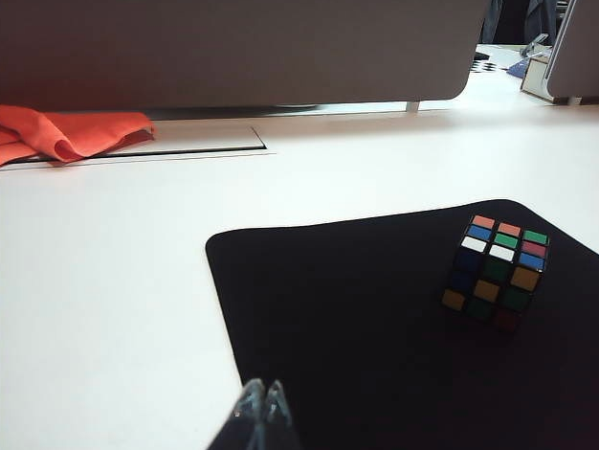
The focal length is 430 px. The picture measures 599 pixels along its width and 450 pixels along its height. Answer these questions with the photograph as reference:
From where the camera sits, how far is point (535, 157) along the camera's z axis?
2.117ft

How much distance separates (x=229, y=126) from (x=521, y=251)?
480 millimetres

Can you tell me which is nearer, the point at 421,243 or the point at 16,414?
the point at 16,414

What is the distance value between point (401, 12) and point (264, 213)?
444 mm

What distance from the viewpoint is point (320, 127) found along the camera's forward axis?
0.699 m

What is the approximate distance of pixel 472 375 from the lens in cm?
28.4

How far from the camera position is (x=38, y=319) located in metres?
0.309

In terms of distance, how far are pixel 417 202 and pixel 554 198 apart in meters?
0.178

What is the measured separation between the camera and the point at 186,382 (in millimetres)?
271

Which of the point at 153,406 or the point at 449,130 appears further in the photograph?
the point at 449,130

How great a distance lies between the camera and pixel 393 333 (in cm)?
31.2

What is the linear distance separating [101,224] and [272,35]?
0.390 meters

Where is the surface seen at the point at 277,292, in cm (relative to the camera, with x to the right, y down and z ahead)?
(-1.8, 5.3, 34.4)

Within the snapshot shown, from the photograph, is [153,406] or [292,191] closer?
[153,406]

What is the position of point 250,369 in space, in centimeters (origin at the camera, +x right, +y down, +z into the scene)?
(-3.2, 9.2, 28.0)

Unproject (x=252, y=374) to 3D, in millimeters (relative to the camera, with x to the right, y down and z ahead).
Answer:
(-30, 95, 276)

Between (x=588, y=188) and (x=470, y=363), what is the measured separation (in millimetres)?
399

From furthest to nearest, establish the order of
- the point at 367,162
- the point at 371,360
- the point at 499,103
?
the point at 499,103, the point at 367,162, the point at 371,360

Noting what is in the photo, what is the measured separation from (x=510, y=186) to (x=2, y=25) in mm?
665

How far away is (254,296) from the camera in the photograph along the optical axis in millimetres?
339

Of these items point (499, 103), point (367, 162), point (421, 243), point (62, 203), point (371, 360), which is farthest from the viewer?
point (499, 103)

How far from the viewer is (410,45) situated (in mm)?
724

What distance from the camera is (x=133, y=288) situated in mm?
342
